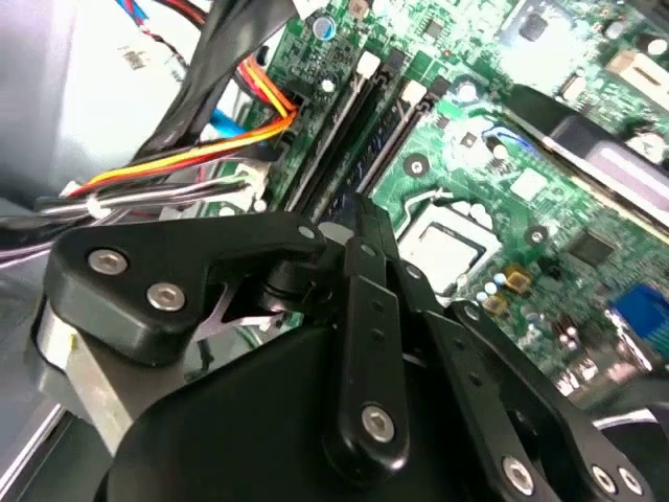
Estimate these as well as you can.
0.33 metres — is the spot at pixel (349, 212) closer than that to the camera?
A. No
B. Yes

B

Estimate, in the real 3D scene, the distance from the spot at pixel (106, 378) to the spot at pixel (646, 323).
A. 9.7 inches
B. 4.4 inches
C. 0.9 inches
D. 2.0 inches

A

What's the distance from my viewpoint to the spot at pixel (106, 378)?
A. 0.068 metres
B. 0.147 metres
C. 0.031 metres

A

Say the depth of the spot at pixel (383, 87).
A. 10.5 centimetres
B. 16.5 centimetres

B

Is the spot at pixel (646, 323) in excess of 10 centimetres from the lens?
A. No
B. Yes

B

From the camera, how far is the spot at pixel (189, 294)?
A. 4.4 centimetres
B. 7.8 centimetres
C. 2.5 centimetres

B

